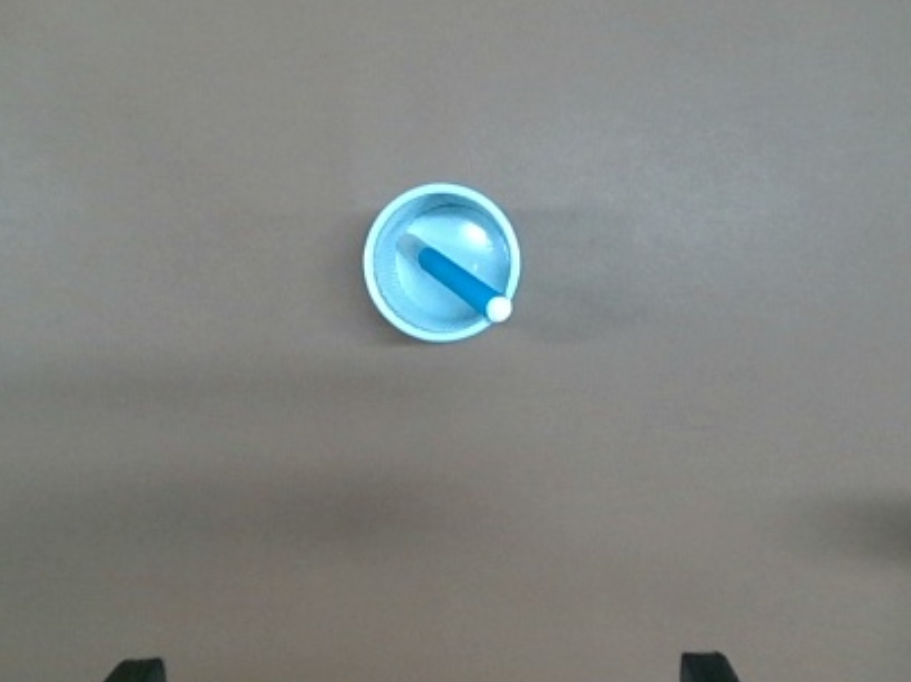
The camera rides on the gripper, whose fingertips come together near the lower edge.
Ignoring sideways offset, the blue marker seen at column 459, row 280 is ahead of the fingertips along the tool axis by 14.2 inches.
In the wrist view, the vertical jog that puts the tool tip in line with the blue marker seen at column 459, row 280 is 2.5 inches up.
